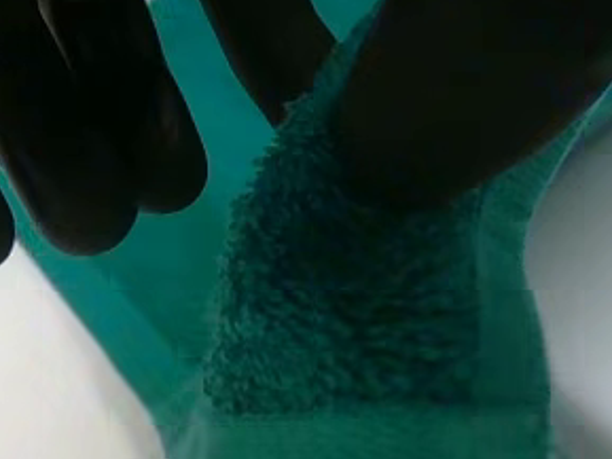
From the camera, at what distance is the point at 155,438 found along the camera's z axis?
28.5cm

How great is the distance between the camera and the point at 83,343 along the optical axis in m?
0.326

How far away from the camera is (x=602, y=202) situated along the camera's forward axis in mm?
262

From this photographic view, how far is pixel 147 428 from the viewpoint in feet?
0.951
